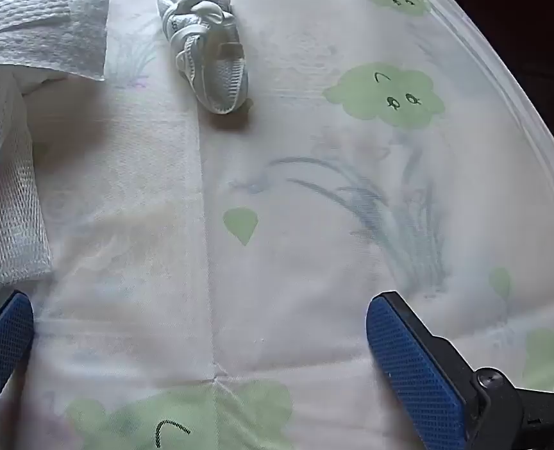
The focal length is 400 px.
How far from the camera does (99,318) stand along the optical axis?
0.343 ft

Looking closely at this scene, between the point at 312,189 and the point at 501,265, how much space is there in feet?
0.274

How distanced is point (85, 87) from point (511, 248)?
0.637 feet

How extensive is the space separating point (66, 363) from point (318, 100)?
141mm

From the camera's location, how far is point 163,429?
9.3cm

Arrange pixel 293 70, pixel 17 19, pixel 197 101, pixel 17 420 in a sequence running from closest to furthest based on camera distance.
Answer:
pixel 17 420
pixel 17 19
pixel 197 101
pixel 293 70

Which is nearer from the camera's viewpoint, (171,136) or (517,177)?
(171,136)

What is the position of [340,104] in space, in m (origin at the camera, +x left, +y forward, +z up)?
(-0.029, 0.169, 0.052)

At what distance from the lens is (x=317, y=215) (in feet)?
0.448

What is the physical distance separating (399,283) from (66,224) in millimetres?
113

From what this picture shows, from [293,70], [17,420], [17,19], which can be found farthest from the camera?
[293,70]

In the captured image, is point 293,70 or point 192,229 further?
point 293,70

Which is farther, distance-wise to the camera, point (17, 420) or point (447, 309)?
point (447, 309)

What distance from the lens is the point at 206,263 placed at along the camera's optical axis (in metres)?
0.120

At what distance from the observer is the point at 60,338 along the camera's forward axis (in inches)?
3.88

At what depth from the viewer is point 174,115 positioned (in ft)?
0.488

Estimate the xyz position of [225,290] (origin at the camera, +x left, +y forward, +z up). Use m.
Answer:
(0.015, 0.117, -0.020)

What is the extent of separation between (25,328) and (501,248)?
0.559 ft

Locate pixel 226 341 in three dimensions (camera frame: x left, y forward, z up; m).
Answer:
(0.013, 0.109, -0.033)

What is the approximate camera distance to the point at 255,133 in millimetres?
151

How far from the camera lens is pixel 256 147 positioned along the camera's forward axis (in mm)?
147

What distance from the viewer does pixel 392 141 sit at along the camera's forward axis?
162 mm
